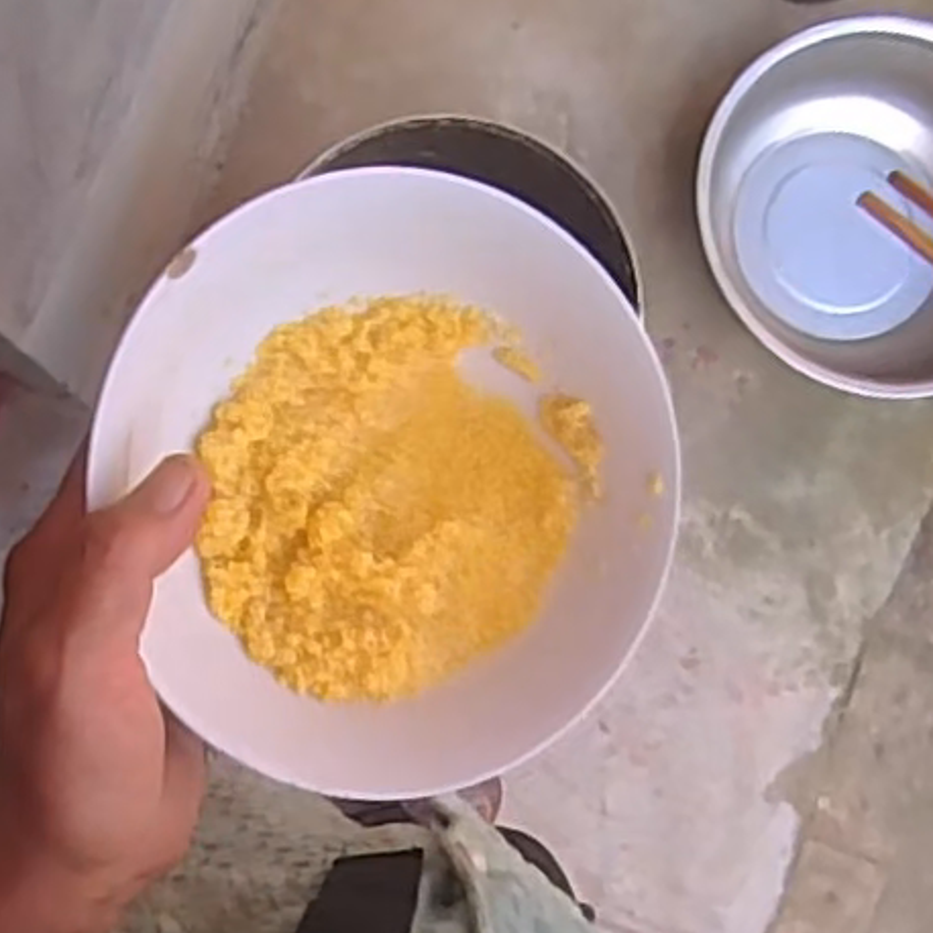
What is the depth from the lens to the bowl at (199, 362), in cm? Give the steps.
Opposite edges: (389, 166), (389, 799)
True size across the view ≈ 16.6 cm
Size in pixels = 799 - 166 = 633 px
Focal length ≈ 1180 px
Distance = focal length × true size / size in pixels = 1180 × 16.6 / 633 = 30.9 cm
